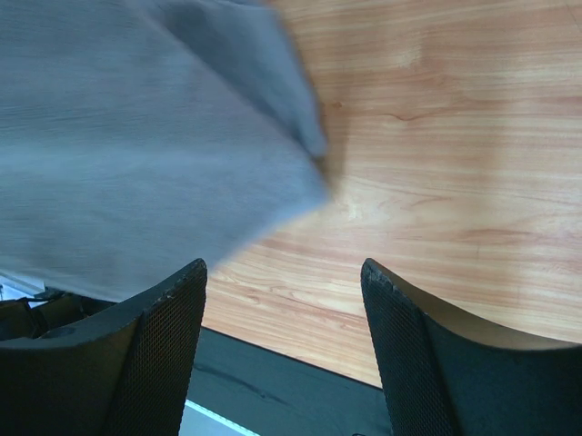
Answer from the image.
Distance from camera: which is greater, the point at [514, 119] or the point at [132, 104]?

The point at [132, 104] is the farther one.

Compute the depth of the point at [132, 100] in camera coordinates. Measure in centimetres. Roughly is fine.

Around 38 cm.

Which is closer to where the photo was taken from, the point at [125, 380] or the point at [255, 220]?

The point at [125, 380] is closer.

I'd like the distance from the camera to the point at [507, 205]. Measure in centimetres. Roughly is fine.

The camera is 25 cm from the point at [507, 205].

